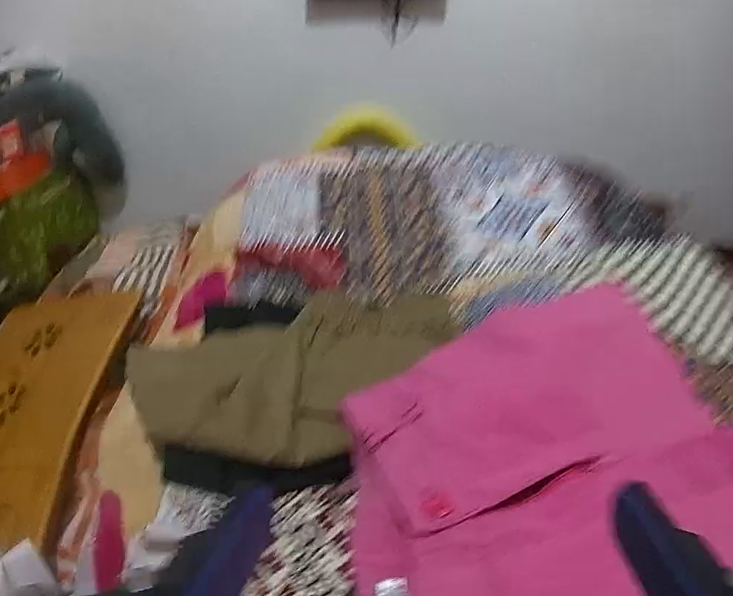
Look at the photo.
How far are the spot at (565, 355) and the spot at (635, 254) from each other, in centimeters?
Around 30.8 centimeters
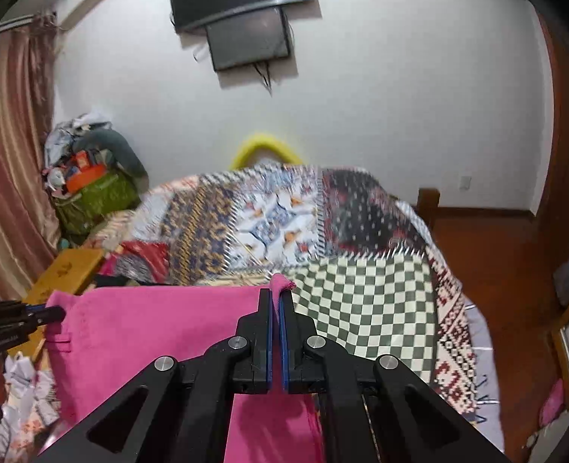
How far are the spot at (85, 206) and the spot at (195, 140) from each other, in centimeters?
Around 83.5 centimeters
